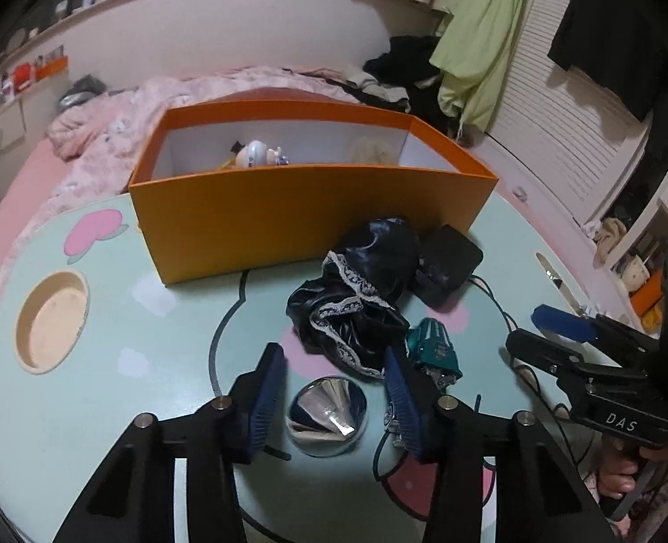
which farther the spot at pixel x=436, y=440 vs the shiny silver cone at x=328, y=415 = The shiny silver cone at x=328, y=415.
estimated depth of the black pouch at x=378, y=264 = 121 mm.
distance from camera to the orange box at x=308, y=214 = 134 mm.
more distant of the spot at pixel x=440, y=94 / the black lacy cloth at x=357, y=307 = The spot at pixel x=440, y=94.
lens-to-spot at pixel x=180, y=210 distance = 103 mm.
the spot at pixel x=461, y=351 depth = 145 mm.
